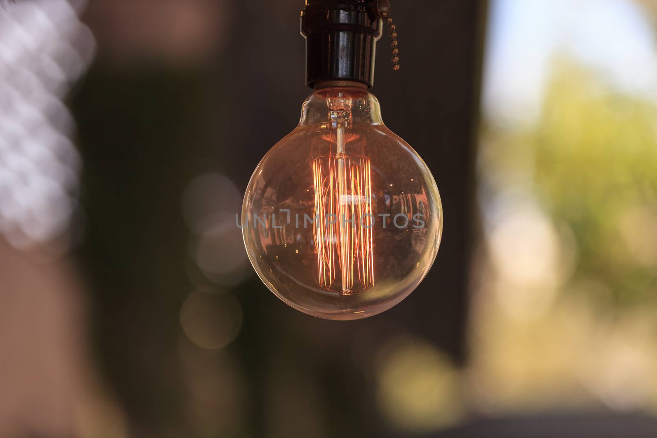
Q: Estimate how far from the lens the bulb neck located at (340,108) is.
1: 440 mm
2: 709 mm
A: 1
Q: Using depth, how far is the orange glowing filament located at (343,221) from the bulb glass globe located at (342,211), in mm?
A: 5 mm
Q: What's the z-distance of the orange glowing filament located at (343,221) from the camera?
1: 200 mm
2: 870 mm
3: 417 mm
4: 96 mm
A: 3
Q: What's the distance from my viewpoint to the bulb glass globe?
1: 416 mm
2: 274 mm
A: 1
